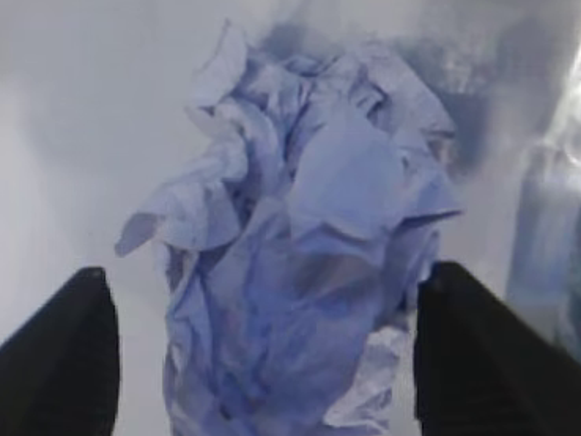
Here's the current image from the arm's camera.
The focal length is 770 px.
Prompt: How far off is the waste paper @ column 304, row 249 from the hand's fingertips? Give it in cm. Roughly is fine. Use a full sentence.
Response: The separation between the fingertips and the waste paper measures 1 cm.

